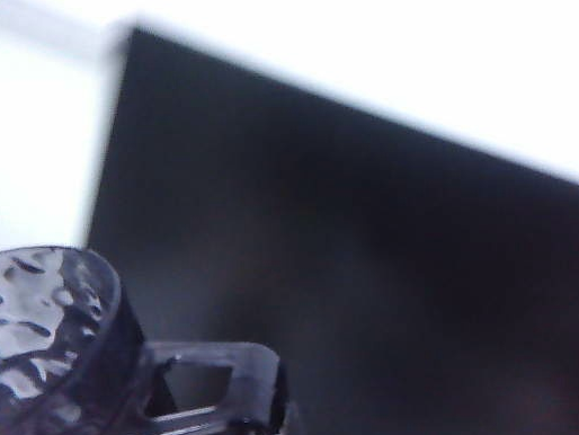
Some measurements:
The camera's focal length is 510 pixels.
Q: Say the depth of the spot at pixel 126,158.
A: Close to 0.326 m.
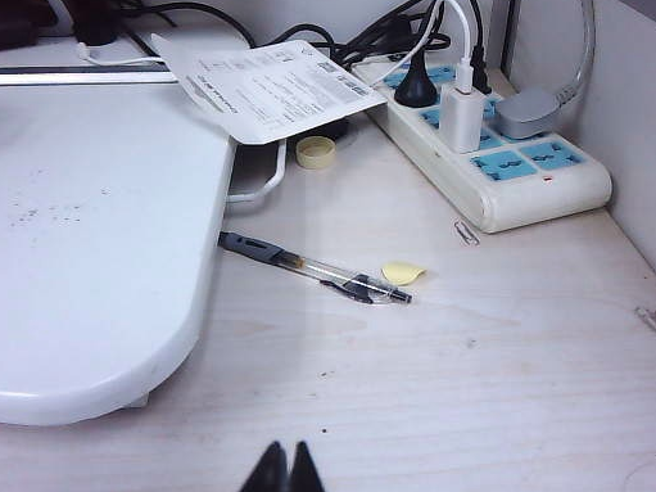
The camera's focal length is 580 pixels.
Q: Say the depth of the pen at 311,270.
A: Close to 0.364 m.
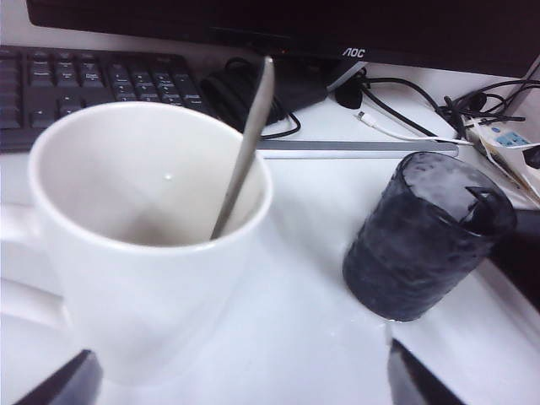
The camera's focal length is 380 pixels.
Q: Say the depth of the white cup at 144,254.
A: Close to 0.114 m.
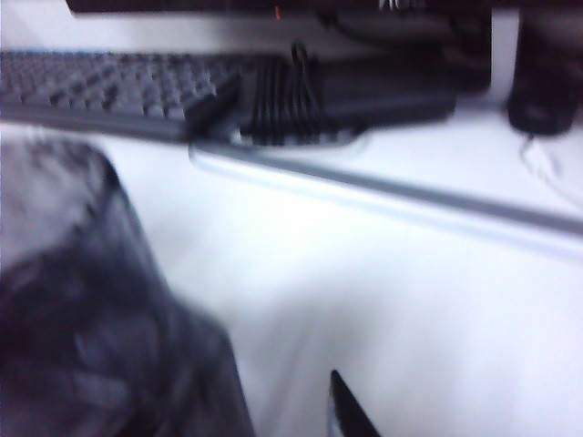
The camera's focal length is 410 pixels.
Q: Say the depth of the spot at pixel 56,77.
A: Close to 0.398 m.
